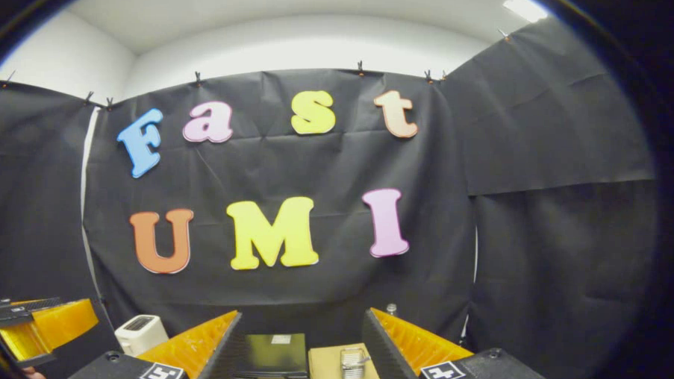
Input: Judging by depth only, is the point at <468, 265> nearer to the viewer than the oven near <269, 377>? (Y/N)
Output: N
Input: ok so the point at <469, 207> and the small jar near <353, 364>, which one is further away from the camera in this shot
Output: the point at <469, 207>
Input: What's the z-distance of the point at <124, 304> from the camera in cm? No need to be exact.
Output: ~55 cm
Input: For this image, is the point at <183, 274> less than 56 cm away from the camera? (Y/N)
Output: N
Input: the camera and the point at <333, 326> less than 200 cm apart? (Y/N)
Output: Y
